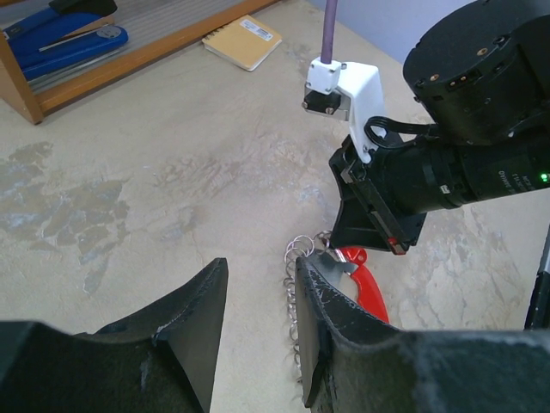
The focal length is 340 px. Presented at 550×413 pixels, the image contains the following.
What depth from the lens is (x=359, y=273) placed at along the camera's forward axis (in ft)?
1.15

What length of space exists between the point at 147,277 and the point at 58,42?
0.29m

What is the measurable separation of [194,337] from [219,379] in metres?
0.22

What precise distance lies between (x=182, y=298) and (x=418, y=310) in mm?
321

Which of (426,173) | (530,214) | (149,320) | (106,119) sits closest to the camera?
(149,320)

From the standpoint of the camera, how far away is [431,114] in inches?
7.38

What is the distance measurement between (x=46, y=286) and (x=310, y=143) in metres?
0.32

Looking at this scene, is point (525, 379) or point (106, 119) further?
point (106, 119)

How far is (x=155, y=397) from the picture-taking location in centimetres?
5.9

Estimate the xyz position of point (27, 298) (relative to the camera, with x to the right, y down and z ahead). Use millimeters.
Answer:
(-205, 73, 269)

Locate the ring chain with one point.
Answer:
(291, 282)

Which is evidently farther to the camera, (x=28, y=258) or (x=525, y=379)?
(x=28, y=258)

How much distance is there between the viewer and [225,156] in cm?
38.8

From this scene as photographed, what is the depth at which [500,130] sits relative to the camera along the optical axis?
0.584 feet

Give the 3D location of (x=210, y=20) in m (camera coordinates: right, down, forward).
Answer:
(-0.100, -0.273, 0.479)

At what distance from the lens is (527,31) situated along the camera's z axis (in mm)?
148

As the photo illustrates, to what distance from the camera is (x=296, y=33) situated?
546 mm

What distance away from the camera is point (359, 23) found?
0.62m
